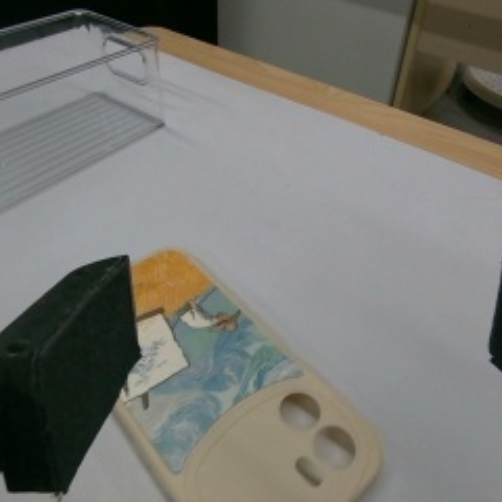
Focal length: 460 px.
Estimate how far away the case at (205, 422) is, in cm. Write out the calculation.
True size ≈ 8.1 cm
Opposite edges: (155, 475), (281, 344)
Apparent size = √((281 − 155)² + (475 − 344)²) = 182 px
Distance = focal length × true size / apparent size = 460 × 8.1 / 182 = 20.5 cm
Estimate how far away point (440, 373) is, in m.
0.232
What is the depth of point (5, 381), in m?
0.063
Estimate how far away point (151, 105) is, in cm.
38.6
